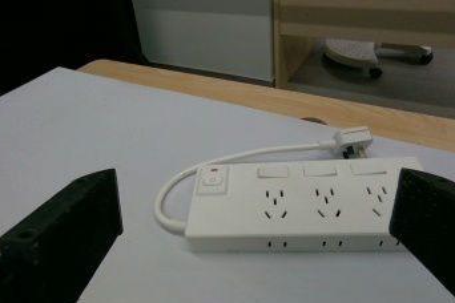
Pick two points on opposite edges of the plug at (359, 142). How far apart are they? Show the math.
Actual size: about 3.7 cm
Endpoints: (336, 144), (372, 141)
Size in the image = sqrt((372 - 336)^2 + (144 - 141)^2) = 36 px
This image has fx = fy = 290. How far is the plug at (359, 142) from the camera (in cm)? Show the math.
Distance from the camera = focal length * actual size / size in the image = 290 * 3.7 / 36 = 29.8 cm
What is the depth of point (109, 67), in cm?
64.4
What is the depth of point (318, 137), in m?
0.35
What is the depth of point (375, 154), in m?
0.32
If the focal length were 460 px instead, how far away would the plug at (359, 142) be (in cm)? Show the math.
Distance from the camera = focal length * actual size / size in the image = 460 * 3.7 / 36 = 47.3 cm
